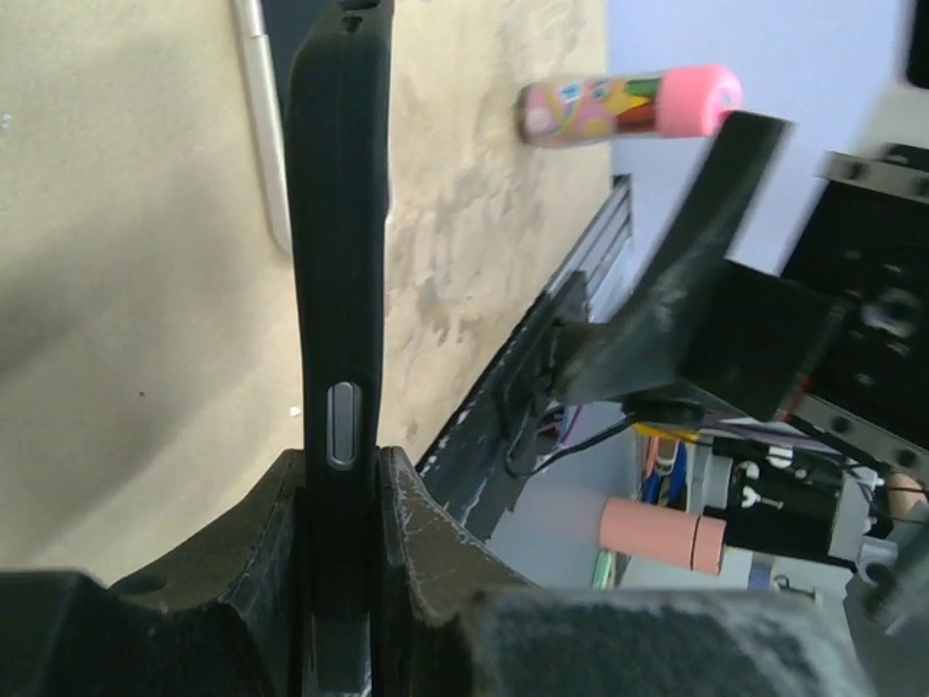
Q1. I need the width of the pink-capped bottle.
A1. 3.6 centimeters.

Q2. camera to the pink-capped bottle distance pls
A2. 38.1 centimeters.

Q3. Determine the length of the pink-capped bottle.
A3. 13.9 centimeters.

